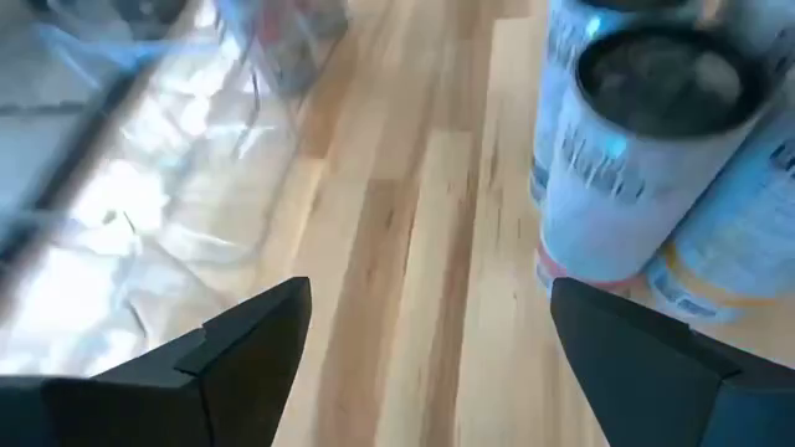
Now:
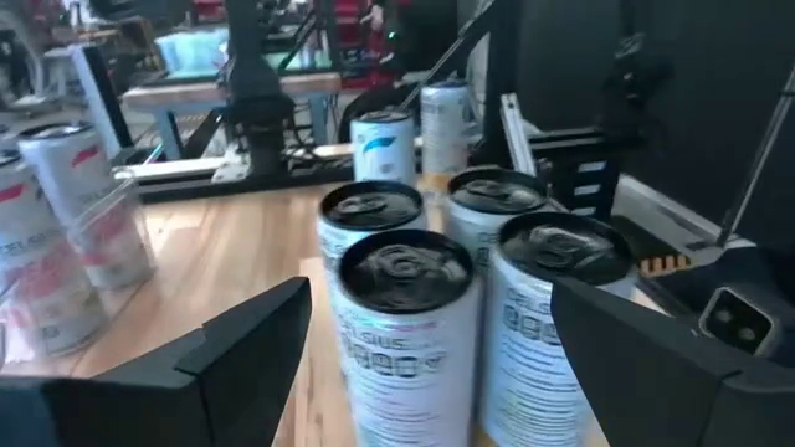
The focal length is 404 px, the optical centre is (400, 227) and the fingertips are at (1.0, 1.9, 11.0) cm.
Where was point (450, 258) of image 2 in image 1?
[728, 69]
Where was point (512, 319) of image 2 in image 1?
[792, 159]
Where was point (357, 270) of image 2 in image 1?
[599, 66]
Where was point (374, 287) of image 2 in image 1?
[616, 94]
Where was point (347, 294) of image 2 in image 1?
[580, 99]
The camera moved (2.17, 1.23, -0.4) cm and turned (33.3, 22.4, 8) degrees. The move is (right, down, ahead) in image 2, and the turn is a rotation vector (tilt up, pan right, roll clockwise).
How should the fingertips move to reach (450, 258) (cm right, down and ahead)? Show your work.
Match in image 1: (728, 69)
Lens distortion: small
Corrected for the turn = (728, 69) rotated by (-33.3, -22.4, -8) degrees = (504, 296)
Parallax in x = 504 - 450 = 54 px
Pixels from centre = 504 - 400 = 104 px
Depth = (focal length × move right - pixels from centre × move ahead) / parallax = (404 × 2.17 - 104 × (-0.4)) / 54 = (876.68 - (-41.6)) / 54 = 918.28 / 54 = 17.0 cm
Right of the camera = (x - centre x) × depth / focal length = (450 - 400) × 17.0 / 404 = 2.1 cm
Down from the camera = (y - centre y) × depth / focal length = (258 - 227) × 17.0 / 404 = 1.3 cm
Offset = (right, down, depth) - fingertips = (2.1, 1.3, 17.0) - (1.0, 1.9, 11.0) = (1.1, -0.6, 6.0) cm
Between the fingers? no
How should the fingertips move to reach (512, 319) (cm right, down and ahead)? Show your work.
Match in image 1: (792, 159)
Lens distortion: small
Corrected for the turn = (792, 159) rotated by (-33.3, -22.4, -8) degrees = (573, 358)
Parallax in x = 573 - 512 = 61 px
Pixels from centre = 573 - 400 = 173 px
Depth = (focal length × move right - pixels from centre × move ahead) / parallax = (404 × 2.17 - 173 × (-0.4)) / 61 = (876.68 - (-69.2)) / 61 = 945.88 / 61 = 15.5 cm
Right of the camera = (x - centre x) × depth / focal length = (512 - 400) × 15.5 / 404 = 4.3 cm
Down from the camera = (y - centre y) × depth / focal length = (319 - 227) × 15.5 / 404 = 3.5 cm
Offset = (right, down, depth) - fingertips = (4.3, 3.5, 15.5) - (1.0, 1.9, 11.0) = (3.3, 1.6, 4.5) cm
Between the fingers? no
